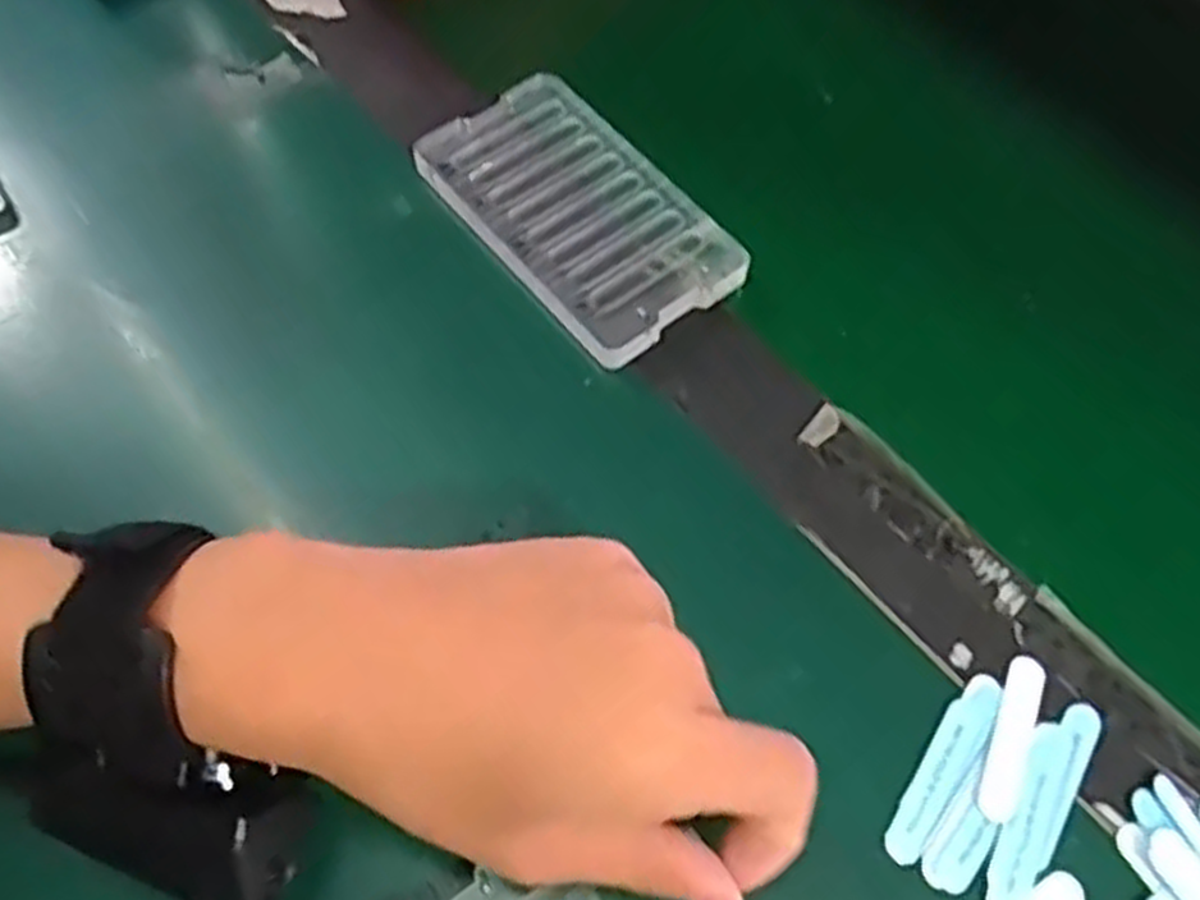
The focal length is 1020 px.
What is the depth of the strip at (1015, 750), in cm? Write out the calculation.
Endpoints: (1032, 657), (991, 821)
Real size ≈ 5.0 cm
Apparent size = √((1032 - 991)² + (821 - 657)²) = 169 px
Depth = focal length · real size / apparent size = 1020 · 5.0 / 169 = 30.2 cm
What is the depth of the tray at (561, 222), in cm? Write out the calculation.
Endpoints: (446, 122), (657, 343)
Real size ≈ 11.5 cm
Apparent size = √((657 - 446)² + (343 - 122)²) = 306 px
Depth = focal length · real size / apparent size = 1020 · 11.5 / 306 = 38.3 cm
